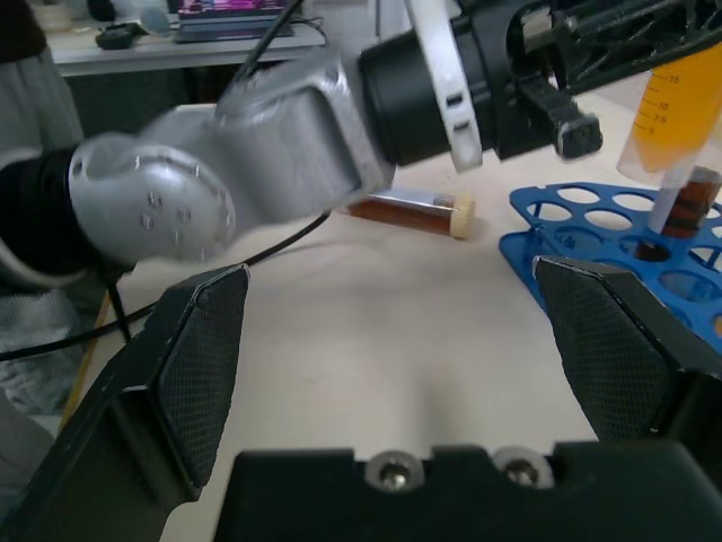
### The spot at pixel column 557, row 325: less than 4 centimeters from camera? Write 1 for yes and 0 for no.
0

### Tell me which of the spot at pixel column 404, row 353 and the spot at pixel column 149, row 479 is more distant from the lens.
the spot at pixel column 404, row 353

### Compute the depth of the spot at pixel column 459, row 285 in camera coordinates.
~28.5 centimeters

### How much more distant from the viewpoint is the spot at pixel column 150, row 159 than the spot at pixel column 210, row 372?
~8.1 centimeters

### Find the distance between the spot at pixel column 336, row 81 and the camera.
~13.9 centimeters

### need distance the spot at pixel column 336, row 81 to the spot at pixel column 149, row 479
~11.9 centimeters

